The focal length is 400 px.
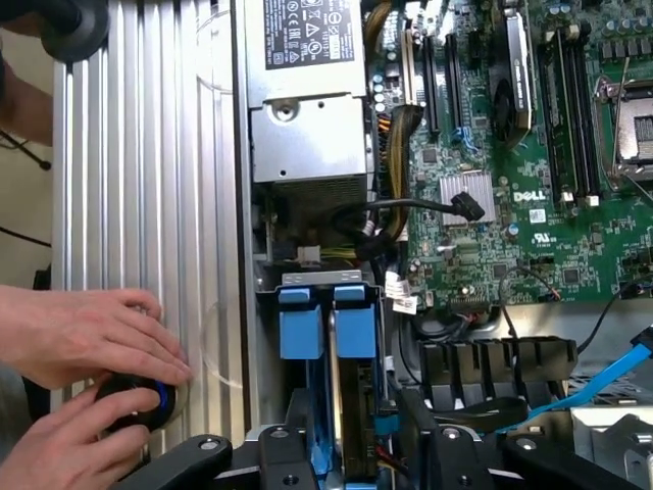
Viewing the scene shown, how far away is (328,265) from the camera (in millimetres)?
287

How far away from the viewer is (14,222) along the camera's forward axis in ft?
4.704

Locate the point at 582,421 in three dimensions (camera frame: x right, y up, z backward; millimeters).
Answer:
(165, -110, -256)

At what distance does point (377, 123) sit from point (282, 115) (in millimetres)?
147

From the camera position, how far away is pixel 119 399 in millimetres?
324

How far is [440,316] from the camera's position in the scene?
356 mm

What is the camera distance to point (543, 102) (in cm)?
35.1

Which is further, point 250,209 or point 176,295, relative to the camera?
point 176,295

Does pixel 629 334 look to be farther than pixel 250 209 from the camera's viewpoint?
Yes

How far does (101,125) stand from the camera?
1.397ft

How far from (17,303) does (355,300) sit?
0.274 metres

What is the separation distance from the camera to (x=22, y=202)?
1.441 m

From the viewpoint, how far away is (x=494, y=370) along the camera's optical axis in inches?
10.56

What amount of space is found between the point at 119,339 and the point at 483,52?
0.408 metres

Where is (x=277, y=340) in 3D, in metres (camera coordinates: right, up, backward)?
(-0.031, -0.057, -0.253)

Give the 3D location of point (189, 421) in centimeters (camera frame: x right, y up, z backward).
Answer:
(-13.2, -16.6, -38.7)

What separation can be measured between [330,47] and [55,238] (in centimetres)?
36.2

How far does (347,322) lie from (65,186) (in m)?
0.369

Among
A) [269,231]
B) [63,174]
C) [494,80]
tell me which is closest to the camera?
[269,231]

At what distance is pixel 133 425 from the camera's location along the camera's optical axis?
0.336 m

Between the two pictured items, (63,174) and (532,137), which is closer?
(532,137)

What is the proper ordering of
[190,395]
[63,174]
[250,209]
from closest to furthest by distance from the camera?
[250,209] → [190,395] → [63,174]

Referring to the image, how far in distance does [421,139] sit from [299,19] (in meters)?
0.173
